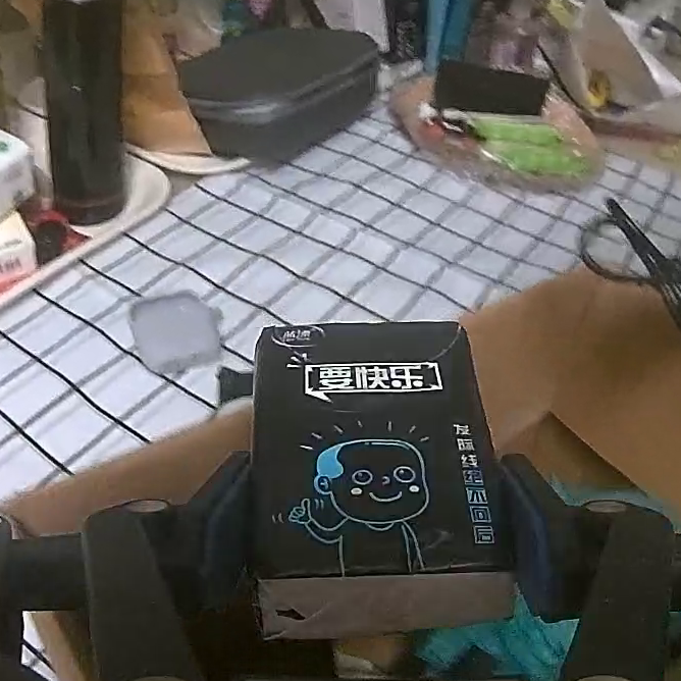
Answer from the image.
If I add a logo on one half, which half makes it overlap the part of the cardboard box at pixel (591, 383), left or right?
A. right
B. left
A. right
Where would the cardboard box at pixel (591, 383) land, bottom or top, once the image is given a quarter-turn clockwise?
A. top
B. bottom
B. bottom
